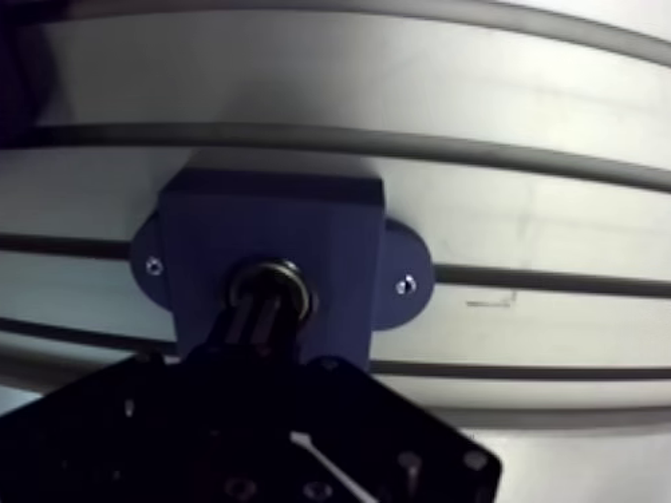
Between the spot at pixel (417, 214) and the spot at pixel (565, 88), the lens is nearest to the spot at pixel (565, 88).
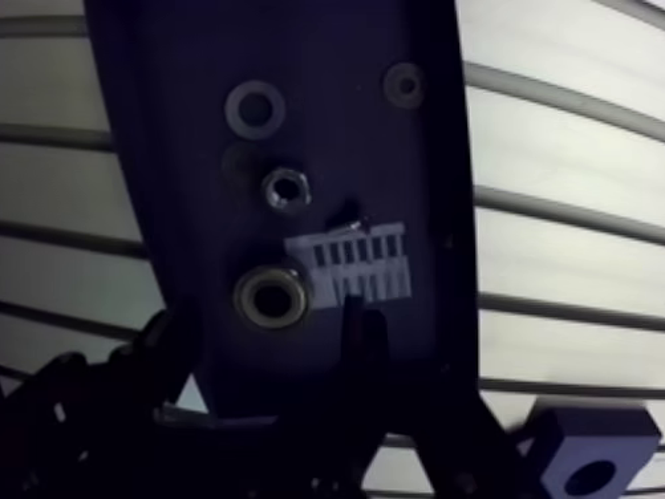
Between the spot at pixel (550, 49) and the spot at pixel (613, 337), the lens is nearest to the spot at pixel (550, 49).
